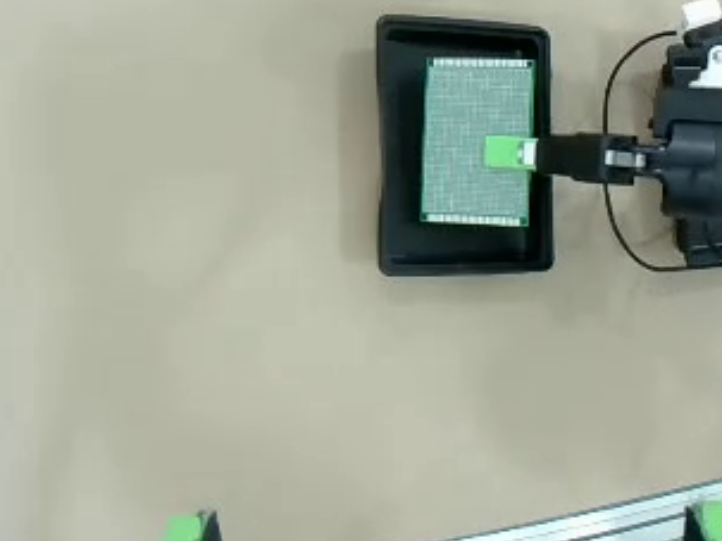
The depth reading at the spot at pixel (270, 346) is 620 mm.
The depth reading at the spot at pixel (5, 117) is 565 mm.
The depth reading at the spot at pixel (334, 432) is 635 mm.
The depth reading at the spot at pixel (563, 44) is 674 mm.
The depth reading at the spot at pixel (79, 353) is 585 mm.
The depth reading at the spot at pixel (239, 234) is 612 mm.
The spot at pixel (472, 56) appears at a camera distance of 647 mm.
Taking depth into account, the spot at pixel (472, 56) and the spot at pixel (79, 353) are 368 mm apart.
